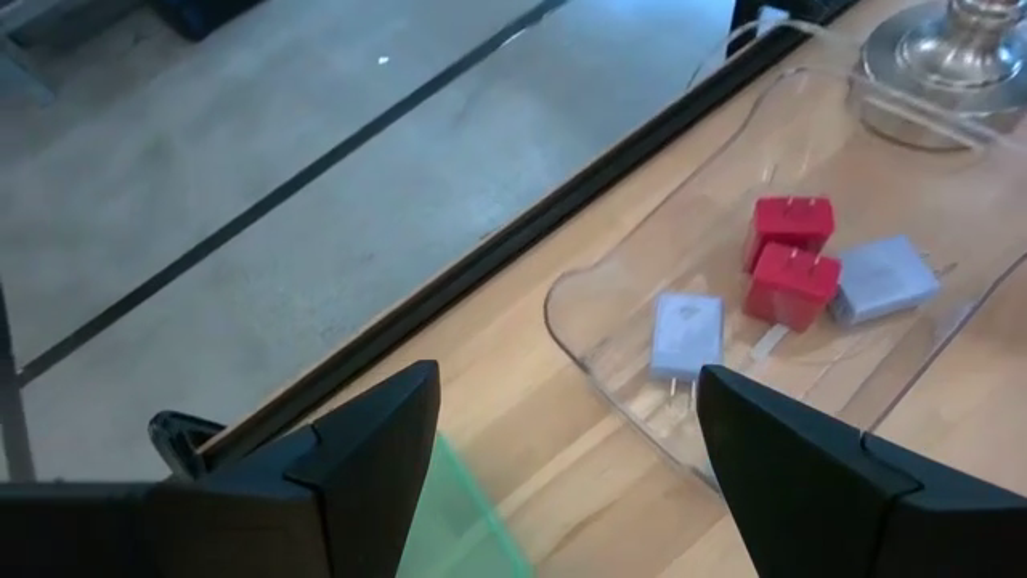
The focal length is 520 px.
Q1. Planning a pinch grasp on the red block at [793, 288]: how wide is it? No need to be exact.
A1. 0.05m

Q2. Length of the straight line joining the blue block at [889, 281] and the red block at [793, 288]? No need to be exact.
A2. 0.08m

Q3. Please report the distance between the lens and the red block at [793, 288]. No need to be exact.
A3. 0.32m

